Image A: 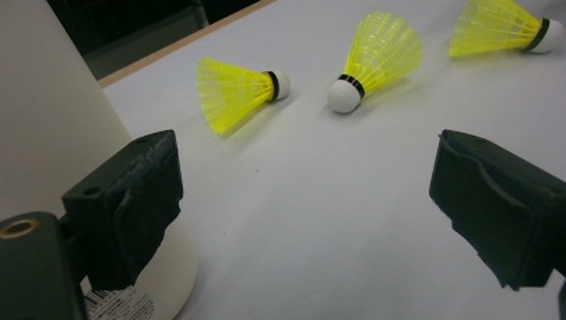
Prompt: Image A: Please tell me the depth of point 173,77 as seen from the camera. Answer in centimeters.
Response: 37.9cm from the camera.

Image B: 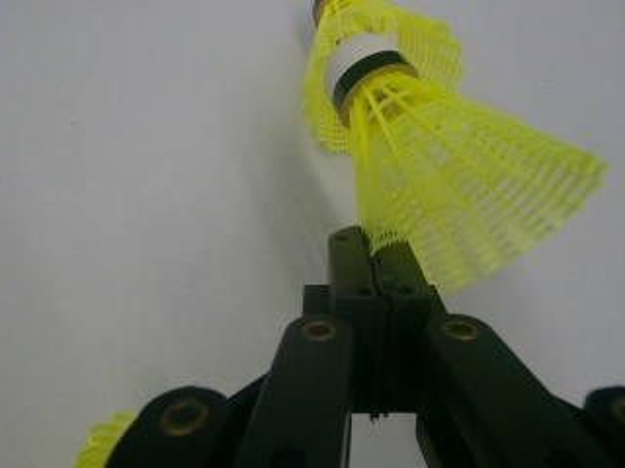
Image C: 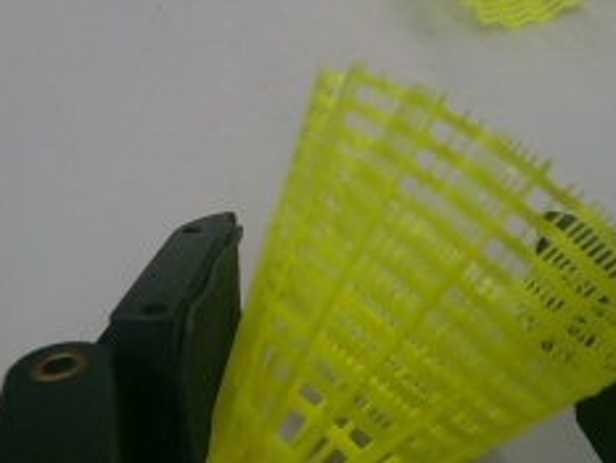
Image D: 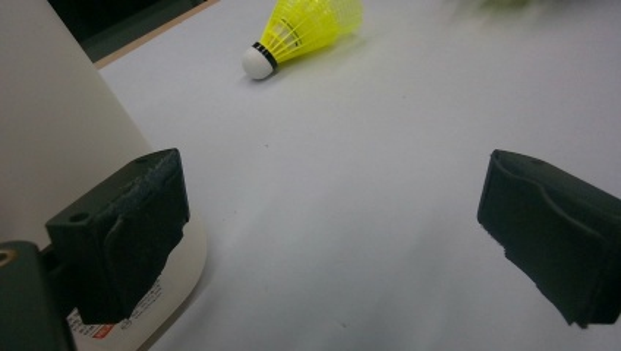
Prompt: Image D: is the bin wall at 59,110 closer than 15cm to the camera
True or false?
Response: True.

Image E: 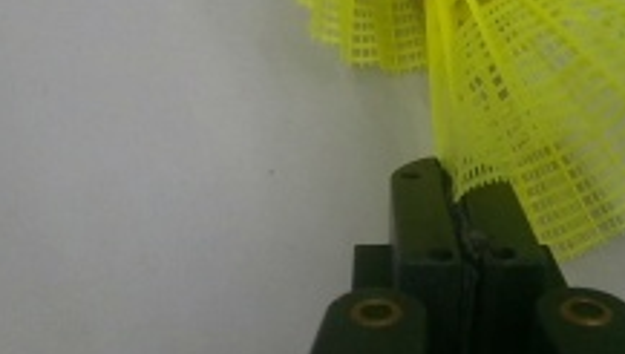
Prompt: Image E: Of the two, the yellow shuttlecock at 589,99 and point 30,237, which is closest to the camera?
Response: The yellow shuttlecock at 589,99 is nearer the lens.

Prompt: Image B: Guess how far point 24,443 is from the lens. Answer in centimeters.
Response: About 13.9cm from the camera.

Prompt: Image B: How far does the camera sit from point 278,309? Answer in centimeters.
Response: 16.3cm.

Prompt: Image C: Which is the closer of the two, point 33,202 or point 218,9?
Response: The nearer one is point 33,202.

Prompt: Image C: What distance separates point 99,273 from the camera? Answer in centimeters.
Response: The depth is 14.8cm.

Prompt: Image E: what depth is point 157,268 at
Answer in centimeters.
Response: Approximately 13.0cm.

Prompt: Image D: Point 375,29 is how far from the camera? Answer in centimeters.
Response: Close to 30.2cm.

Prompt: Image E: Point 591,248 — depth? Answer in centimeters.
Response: It's roughly 11.9cm from the lens.

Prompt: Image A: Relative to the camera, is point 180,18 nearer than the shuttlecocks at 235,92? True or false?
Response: False.

